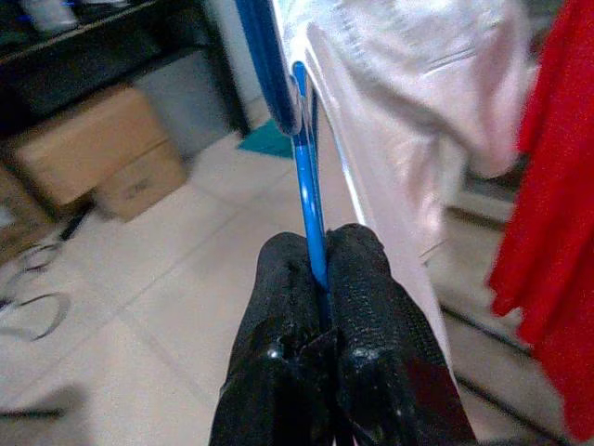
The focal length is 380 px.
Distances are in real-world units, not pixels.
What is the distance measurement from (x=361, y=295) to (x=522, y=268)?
1.951 feet

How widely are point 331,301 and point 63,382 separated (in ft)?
3.884

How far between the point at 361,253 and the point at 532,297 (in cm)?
62.3

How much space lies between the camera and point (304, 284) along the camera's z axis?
73 mm

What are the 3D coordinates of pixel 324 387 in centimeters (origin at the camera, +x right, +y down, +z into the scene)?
(0.4, 2.7, 6.0)

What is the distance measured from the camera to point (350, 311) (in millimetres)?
64

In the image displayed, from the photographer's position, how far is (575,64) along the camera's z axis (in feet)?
1.363

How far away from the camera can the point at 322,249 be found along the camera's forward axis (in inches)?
3.23

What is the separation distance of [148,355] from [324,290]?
1.052 metres

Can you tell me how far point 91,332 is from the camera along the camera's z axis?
1090 millimetres

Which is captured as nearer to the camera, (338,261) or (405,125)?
(338,261)

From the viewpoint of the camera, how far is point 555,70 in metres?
0.451

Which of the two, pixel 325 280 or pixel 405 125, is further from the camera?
pixel 405 125

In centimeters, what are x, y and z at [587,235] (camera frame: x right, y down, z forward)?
(34.2, 1.9, 43.4)

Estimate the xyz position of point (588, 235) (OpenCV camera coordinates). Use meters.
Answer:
(0.343, 0.019, 0.434)

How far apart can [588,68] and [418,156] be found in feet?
0.643

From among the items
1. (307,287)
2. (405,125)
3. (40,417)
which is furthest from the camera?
(40,417)

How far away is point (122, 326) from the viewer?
107.7 centimetres

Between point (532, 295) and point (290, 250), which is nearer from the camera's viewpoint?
point (290, 250)

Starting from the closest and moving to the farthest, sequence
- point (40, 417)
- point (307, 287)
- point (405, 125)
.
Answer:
point (307, 287)
point (405, 125)
point (40, 417)

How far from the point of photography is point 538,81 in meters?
0.471

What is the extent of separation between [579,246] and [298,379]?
0.515 metres

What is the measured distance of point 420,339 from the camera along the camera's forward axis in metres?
0.062
